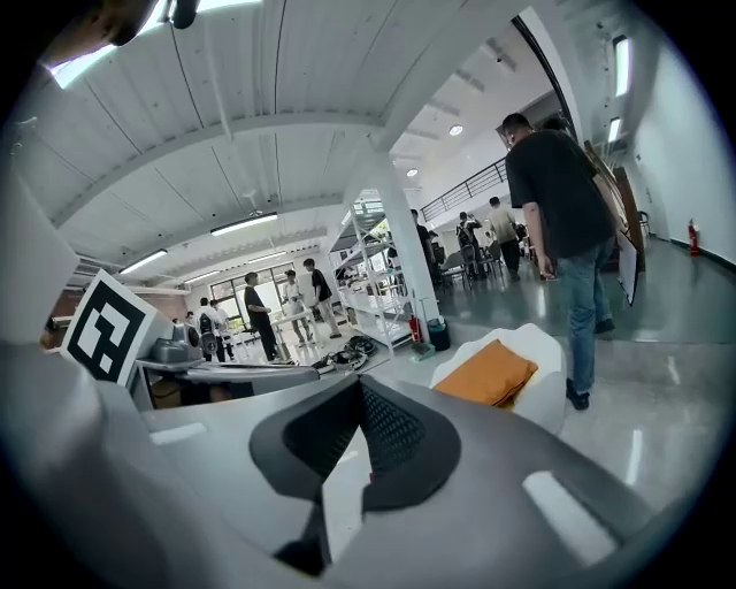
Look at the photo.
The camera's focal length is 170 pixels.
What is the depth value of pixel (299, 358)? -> 3.00 m.
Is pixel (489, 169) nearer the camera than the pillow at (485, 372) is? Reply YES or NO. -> NO.
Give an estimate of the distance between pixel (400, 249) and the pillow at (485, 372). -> 1.66 m.
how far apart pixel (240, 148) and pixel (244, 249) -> 3.52 m.
